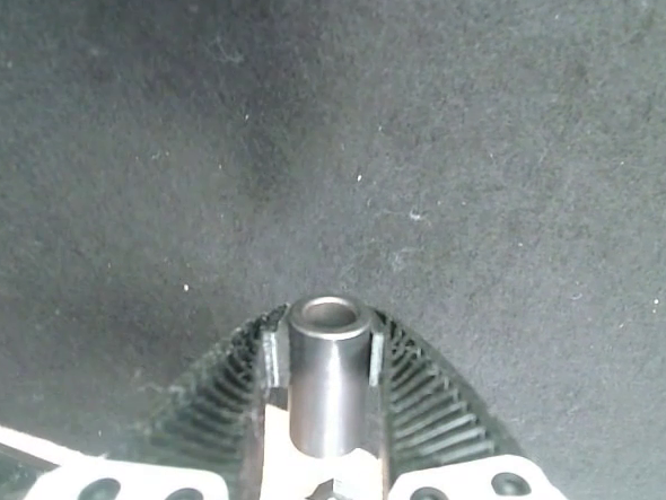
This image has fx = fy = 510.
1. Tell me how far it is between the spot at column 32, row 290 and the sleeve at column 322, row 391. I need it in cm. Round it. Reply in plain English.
The 3D distance between the spot at column 32, row 290 and the sleeve at column 322, row 391 comes to 12 cm.
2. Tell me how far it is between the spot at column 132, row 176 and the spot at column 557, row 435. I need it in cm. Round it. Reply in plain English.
The 3D distance between the spot at column 132, row 176 and the spot at column 557, row 435 comes to 19 cm.
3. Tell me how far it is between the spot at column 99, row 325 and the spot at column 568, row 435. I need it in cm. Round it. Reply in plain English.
The 3D distance between the spot at column 99, row 325 and the spot at column 568, row 435 comes to 19 cm.
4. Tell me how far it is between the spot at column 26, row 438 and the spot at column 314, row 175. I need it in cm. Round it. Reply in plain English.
The 3D distance between the spot at column 26, row 438 and the spot at column 314, row 175 comes to 16 cm.
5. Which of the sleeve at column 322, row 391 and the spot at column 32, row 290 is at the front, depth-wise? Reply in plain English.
Of the spot at column 32, row 290 and the sleeve at column 322, row 391, the one nearer the lens is the sleeve at column 322, row 391.
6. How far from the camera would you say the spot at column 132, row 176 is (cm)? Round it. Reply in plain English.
The image puts the spot at column 132, row 176 at a depth of 17 cm.
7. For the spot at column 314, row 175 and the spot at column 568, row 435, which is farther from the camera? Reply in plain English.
When the spot at column 314, row 175 and the spot at column 568, row 435 are compared by camera distance, the farther is the spot at column 568, row 435.
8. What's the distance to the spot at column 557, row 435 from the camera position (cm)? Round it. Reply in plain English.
In camera coordinates, the spot at column 557, row 435 has a depth of 20 cm.
